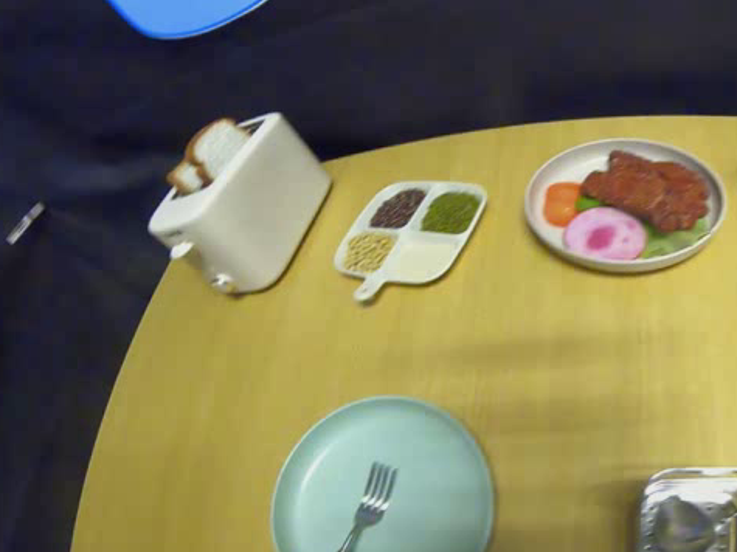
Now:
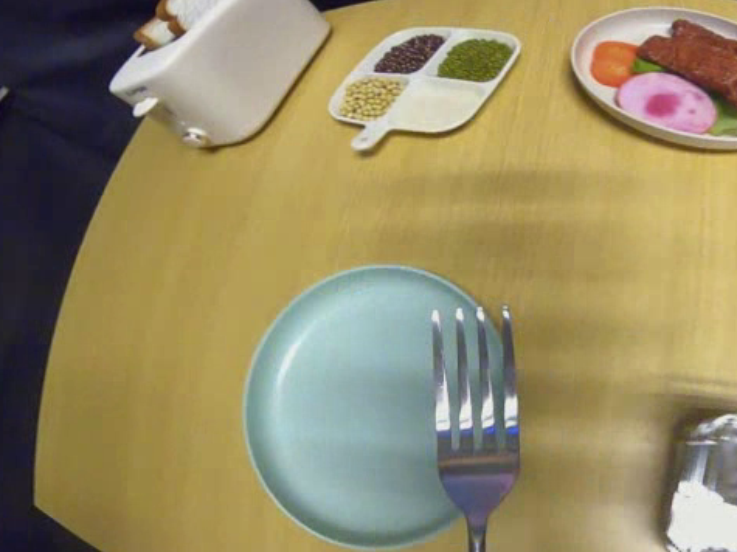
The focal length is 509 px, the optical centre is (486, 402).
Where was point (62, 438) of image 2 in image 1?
[97, 539]
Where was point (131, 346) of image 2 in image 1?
[167, 462]
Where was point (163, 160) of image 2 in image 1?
[194, 302]
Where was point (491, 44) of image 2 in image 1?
[462, 196]
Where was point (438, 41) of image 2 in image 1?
[420, 195]
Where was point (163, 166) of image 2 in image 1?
[194, 308]
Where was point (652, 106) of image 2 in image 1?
[592, 240]
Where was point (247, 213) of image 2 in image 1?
[270, 352]
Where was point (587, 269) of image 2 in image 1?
[548, 386]
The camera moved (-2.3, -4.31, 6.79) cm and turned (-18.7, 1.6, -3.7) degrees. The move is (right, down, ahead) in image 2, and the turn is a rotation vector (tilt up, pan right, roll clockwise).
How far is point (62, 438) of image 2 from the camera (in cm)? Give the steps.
In image 1: (97, 539)
Lens distortion: too large to triangulate
Depth ≈ 44.4 cm
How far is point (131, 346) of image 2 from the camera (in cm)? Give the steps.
In image 1: (167, 462)
Lens distortion: too large to triangulate
Depth ≈ 42.3 cm
